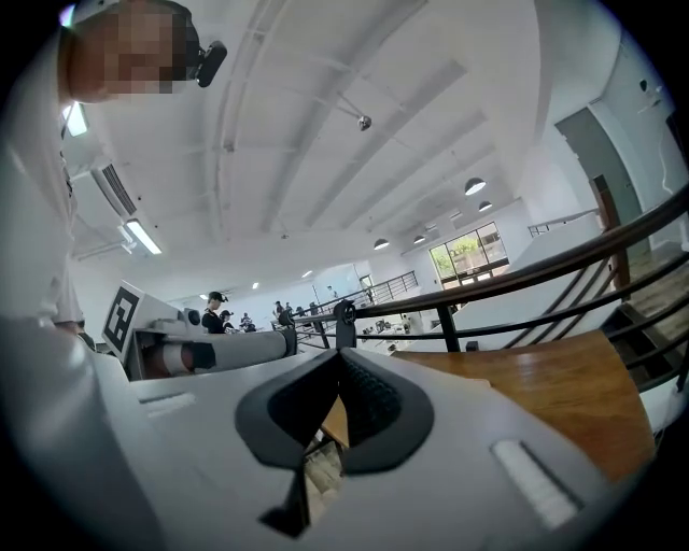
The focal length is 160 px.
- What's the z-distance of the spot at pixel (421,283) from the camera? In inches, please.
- 259.5 in.
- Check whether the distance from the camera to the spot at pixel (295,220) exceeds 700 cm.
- No.
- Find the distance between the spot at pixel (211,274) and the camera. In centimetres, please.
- 447.5 cm.
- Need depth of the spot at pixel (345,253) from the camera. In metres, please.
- 6.214 m.
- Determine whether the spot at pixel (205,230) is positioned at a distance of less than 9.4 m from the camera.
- Yes.
